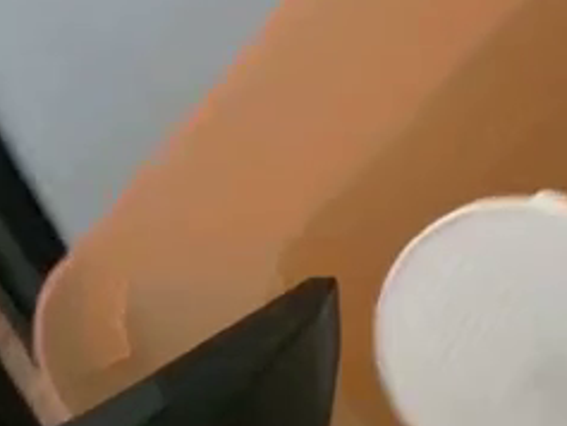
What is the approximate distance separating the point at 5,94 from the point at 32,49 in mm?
18

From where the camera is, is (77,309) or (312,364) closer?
(312,364)

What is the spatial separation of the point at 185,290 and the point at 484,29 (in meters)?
0.09

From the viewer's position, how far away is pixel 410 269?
0.427ft

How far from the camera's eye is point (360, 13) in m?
0.20

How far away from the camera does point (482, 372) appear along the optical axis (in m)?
0.12

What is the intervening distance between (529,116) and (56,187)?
153mm

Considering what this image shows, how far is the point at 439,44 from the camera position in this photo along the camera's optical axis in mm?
189

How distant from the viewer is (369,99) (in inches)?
7.89

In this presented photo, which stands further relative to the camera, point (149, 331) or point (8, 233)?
point (8, 233)

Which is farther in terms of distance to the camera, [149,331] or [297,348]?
[149,331]

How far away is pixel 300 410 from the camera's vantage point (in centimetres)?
9.1

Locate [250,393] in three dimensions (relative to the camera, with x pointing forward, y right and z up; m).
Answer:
(0.077, -0.003, -0.017)

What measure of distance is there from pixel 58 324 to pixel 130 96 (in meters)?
0.09

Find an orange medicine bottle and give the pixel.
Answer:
(525, 336)

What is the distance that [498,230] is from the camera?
0.400 ft

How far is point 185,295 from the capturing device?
0.18m

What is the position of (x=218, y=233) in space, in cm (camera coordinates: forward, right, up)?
(18.2, -1.3, -0.4)
